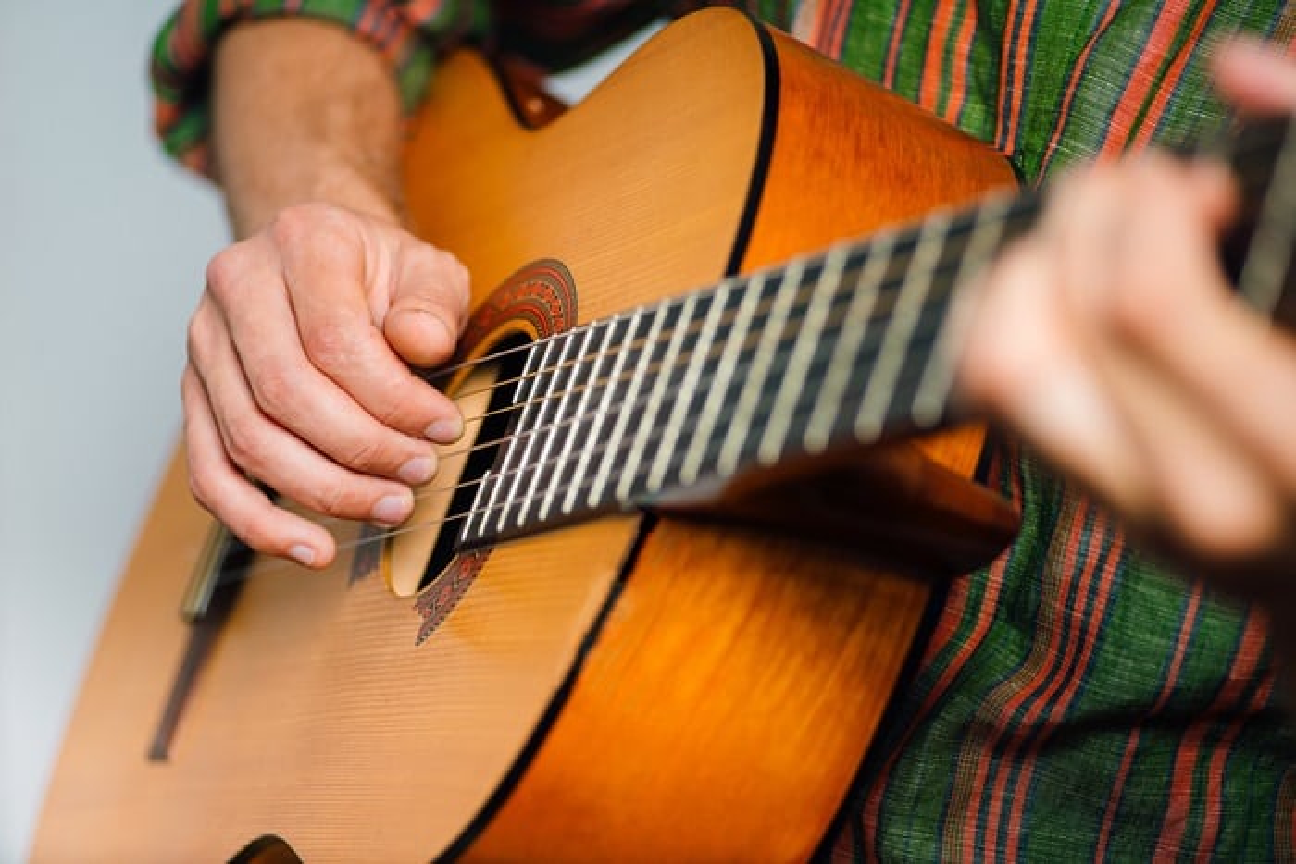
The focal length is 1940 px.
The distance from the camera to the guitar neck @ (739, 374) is 71.8 cm.
